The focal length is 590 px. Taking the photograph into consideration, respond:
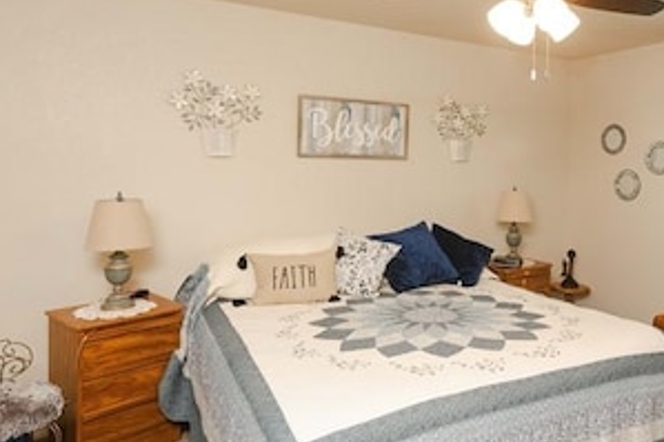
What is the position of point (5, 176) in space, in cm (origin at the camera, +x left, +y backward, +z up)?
(153, -326, 24)

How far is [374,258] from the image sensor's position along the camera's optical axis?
3430 millimetres

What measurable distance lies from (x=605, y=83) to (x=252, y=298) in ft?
10.2

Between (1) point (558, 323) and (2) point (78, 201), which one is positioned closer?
(1) point (558, 323)

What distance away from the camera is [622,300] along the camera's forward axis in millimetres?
4164

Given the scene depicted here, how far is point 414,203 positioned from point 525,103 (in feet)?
4.21

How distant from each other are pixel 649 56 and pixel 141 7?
131 inches

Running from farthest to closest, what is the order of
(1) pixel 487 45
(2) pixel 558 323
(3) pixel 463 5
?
(1) pixel 487 45
(3) pixel 463 5
(2) pixel 558 323

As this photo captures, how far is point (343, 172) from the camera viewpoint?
3.95 meters

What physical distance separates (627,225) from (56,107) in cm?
372

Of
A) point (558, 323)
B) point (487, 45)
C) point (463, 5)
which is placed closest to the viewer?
point (558, 323)

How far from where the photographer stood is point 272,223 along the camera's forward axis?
150 inches

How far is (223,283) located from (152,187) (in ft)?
2.46

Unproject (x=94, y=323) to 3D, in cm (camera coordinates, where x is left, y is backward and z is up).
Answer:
(100, -296, -43)

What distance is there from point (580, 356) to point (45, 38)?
2.98m

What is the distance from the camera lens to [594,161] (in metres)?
4.38

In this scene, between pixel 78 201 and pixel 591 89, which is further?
pixel 591 89

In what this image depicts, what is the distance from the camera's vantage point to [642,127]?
3.89m

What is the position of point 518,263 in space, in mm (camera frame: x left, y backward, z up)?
(-1375, -4120, -301)

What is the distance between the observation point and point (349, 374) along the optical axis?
85.6 inches

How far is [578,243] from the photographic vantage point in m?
4.59

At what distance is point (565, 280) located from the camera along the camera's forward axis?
4.30 m

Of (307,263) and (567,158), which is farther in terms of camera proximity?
(567,158)
